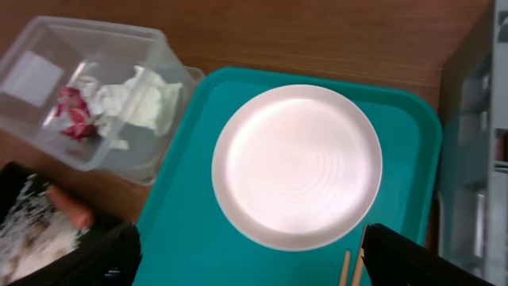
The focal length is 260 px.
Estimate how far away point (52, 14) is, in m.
0.65
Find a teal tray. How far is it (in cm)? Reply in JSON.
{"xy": [198, 253], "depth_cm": 30.2}
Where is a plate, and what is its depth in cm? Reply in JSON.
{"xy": [297, 161], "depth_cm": 29.7}
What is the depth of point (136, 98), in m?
0.28
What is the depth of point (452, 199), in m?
0.20
